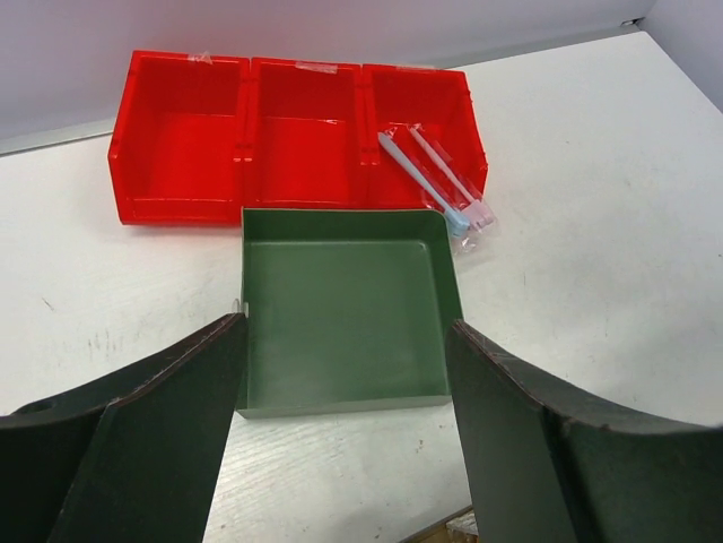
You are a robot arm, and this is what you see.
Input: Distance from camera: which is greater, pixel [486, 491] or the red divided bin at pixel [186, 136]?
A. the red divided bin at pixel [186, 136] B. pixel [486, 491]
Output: A
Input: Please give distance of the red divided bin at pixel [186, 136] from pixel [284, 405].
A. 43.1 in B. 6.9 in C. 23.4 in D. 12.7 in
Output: D
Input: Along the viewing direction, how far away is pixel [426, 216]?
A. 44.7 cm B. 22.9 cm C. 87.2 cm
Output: A
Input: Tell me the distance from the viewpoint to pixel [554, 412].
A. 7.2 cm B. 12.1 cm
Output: A
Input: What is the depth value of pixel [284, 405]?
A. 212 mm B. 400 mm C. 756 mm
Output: B
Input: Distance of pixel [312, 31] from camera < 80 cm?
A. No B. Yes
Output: B
